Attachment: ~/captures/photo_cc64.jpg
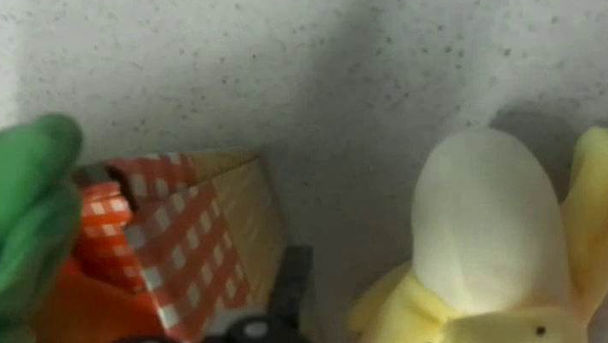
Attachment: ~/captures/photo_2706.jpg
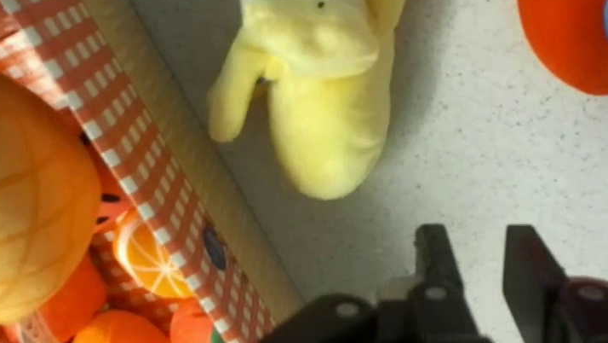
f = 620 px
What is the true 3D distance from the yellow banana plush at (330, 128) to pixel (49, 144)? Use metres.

About 0.096 m

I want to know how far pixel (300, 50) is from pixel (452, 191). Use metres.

About 0.134 m

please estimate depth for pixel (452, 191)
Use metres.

About 0.299 m

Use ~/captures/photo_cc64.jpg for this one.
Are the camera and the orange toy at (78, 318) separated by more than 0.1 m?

Yes

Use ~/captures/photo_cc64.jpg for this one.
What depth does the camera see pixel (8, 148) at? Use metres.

About 0.118 m

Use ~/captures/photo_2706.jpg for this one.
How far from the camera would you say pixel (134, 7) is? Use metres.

About 0.291 m

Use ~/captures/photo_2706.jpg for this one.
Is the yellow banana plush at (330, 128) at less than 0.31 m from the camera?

Yes

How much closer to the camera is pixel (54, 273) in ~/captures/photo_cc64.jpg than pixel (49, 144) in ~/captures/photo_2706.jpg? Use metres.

0.078 m

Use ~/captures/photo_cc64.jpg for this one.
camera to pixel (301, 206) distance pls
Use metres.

About 0.246 m

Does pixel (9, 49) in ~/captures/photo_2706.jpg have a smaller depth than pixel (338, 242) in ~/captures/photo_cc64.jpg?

No

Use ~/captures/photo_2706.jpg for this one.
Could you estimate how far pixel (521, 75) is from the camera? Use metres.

About 0.265 m

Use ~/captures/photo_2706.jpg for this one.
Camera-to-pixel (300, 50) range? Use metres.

About 0.197 m

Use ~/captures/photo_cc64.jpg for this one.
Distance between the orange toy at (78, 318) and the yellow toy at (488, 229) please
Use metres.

About 0.107 m

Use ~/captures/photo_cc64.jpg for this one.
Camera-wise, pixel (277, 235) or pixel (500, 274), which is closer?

Pixel (500, 274)

